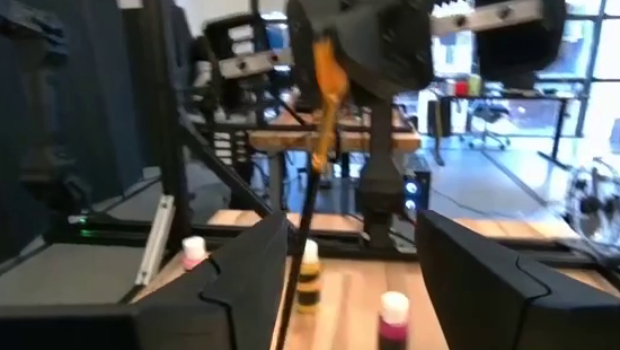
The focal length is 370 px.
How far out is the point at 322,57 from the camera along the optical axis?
132 mm

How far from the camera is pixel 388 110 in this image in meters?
0.58

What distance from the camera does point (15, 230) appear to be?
2297 millimetres

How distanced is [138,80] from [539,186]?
3.78 m

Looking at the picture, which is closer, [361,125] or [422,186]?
[361,125]

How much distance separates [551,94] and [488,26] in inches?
186.41

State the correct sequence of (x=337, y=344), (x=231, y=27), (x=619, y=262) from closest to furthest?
(x=231, y=27) → (x=337, y=344) → (x=619, y=262)

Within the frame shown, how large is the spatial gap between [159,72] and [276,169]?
3.633 feet

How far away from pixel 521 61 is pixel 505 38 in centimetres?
1.4

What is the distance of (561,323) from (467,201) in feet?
10.39

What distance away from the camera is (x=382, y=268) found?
0.62 metres

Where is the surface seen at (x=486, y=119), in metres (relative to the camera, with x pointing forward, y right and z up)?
(4.465, 2.214, 0.701)

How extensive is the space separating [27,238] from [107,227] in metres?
2.16

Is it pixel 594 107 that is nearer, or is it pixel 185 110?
pixel 185 110

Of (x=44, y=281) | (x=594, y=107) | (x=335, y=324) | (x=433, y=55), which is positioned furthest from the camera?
(x=594, y=107)

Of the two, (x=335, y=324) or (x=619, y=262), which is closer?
(x=335, y=324)

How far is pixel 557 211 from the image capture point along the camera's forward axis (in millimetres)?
2695

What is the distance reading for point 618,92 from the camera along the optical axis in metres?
4.02

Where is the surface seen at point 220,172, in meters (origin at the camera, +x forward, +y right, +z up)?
(0.628, -0.151, 0.005)

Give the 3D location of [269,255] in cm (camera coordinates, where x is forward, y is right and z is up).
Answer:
(8.2, -0.9, -1.8)

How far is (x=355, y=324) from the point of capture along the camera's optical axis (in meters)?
0.49

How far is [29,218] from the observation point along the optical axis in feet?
7.86

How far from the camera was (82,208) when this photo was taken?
2.432 feet
